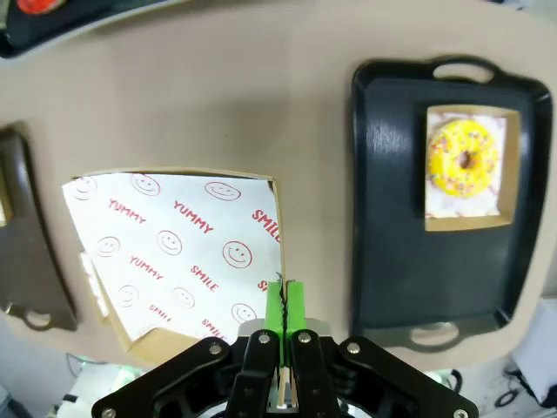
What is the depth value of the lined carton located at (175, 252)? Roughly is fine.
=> ~6 in.
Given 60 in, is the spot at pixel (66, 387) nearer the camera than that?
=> No.
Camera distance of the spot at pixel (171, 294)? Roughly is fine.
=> ~7 in.
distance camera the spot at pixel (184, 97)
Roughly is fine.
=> ~14 in.
